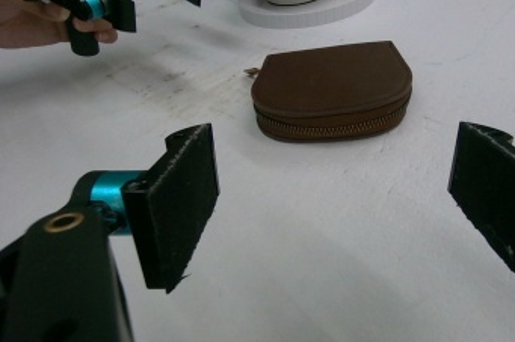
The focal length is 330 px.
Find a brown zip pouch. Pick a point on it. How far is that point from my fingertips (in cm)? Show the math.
Where the fingertips would meet: pixel (333, 180), depth ~ 11.2 cm
Brown zip pouch: pixel (331, 92), depth ~ 20.5 cm
Forward = object depth - fingertip depth = 20.5 - 11.2 = 9.3 cm
Right of the fingertips ~ 0.6 cm
Down from the fingertips ~ -4.9 cm
Total distance = sqrt(forward**2 + right**2 + down**2) = sqrt(9.3**2 + 0.6**2 + (-4.9)**2) = 10.5 cm
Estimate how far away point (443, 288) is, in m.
0.139
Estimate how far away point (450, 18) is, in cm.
31.7
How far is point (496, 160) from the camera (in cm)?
8.6
